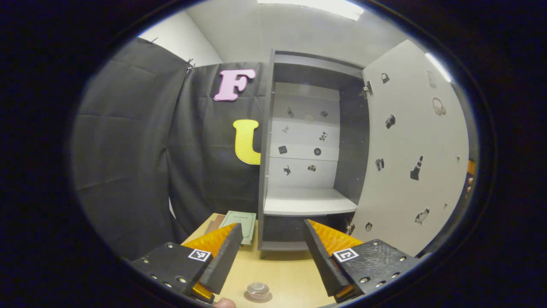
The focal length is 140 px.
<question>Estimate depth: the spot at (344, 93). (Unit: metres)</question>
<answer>0.602 m</answer>
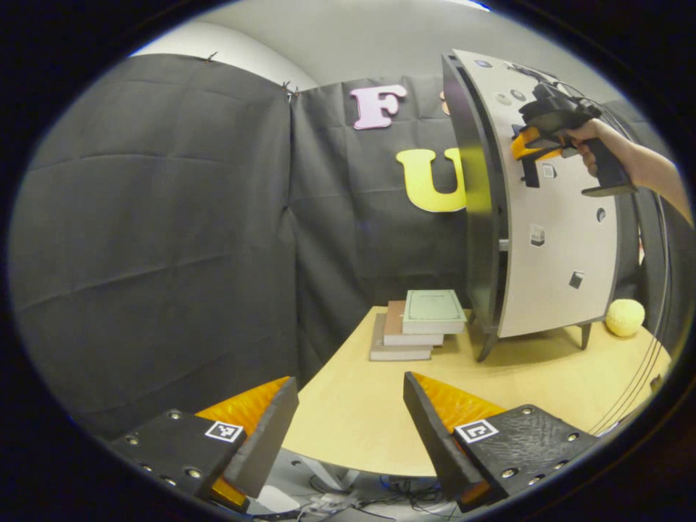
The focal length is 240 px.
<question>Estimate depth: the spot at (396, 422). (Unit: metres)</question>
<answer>0.348 m</answer>
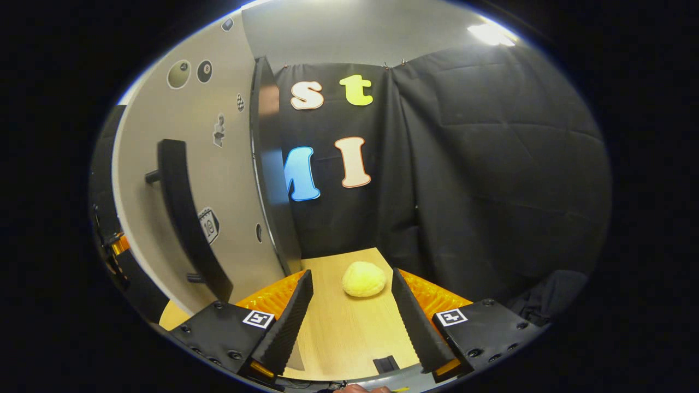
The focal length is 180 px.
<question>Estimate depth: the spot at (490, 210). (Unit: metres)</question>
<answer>0.573 m</answer>
